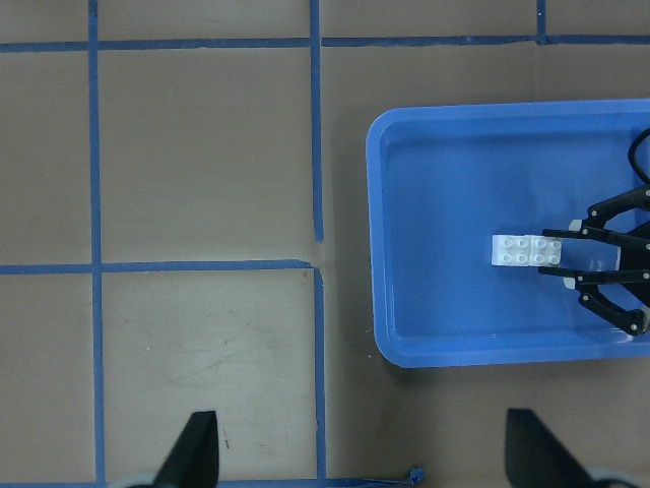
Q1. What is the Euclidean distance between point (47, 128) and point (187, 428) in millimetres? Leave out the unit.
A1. 497

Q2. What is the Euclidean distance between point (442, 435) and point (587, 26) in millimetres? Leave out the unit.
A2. 474

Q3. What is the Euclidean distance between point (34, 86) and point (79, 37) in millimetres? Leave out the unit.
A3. 74

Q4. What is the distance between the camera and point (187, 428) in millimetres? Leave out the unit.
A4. 132

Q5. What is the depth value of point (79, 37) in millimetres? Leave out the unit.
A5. 511

